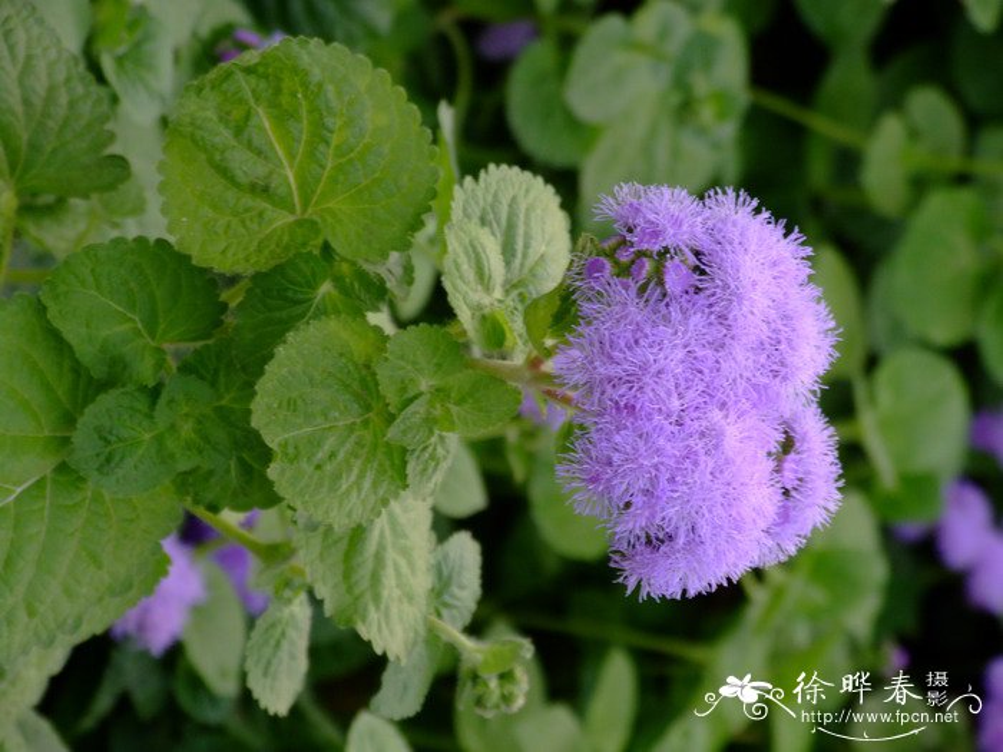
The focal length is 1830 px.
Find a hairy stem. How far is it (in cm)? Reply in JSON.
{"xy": [241, 536], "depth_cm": 29.8}
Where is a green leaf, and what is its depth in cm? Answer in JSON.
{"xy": [295, 159], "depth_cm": 26.8}
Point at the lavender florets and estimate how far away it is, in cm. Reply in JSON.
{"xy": [698, 390], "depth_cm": 24.8}
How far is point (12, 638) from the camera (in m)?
0.259
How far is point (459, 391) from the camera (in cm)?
26.1
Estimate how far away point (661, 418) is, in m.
0.247
